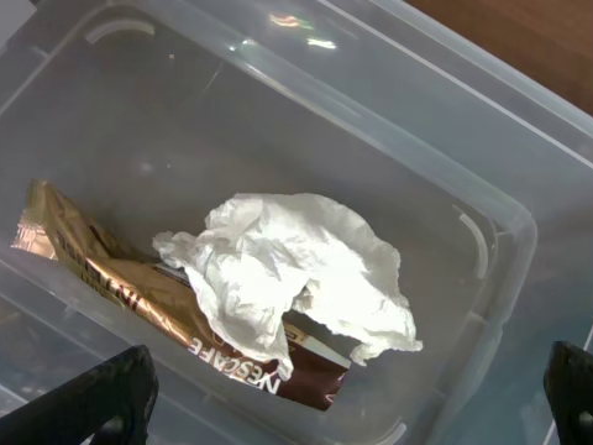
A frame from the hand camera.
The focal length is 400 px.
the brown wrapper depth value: 18.6 centimetres
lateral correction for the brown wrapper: Left
